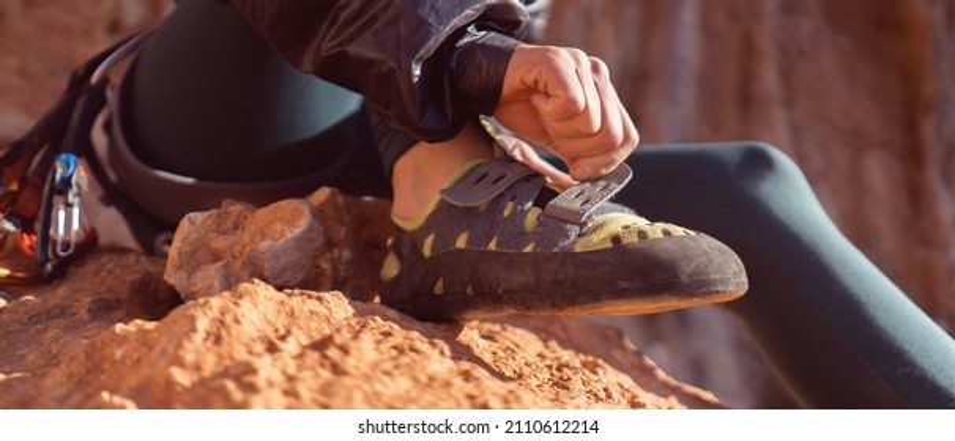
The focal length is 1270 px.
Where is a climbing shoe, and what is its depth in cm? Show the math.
Pixel: (547, 252)
Endpoints: (390, 246), (739, 262)
Size in the image = sqrt((739 - 390)**2 + (262 - 246)**2) = 349 px
Actual size ~ 22.5 cm
Depth = focal length * actual size / size in the image = 1270 * 22.5 / 349 = 81.9 cm
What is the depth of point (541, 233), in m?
0.82
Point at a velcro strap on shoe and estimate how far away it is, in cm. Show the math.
Pixel: (486, 181)
Endpoints: (445, 199), (527, 166)
Size in the image = sqrt((527 - 445)**2 + (199 - 166)**2) = 88 px
Actual size ~ 6.0 cm
Depth = focal length * actual size / size in the image = 1270 * 6.0 / 88 = 86.6 cm
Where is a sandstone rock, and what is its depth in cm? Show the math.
Pixel: (278, 246)
Endpoints: (169, 255), (386, 233)
Size in the image = sqrt((386 - 169)**2 + (255 - 233)**2) = 218 px
Actual size ~ 15.9 cm
Depth = focal length * actual size / size in the image = 1270 * 15.9 / 218 = 92.6 cm
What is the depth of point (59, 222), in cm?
99.4
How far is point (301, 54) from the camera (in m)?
0.88
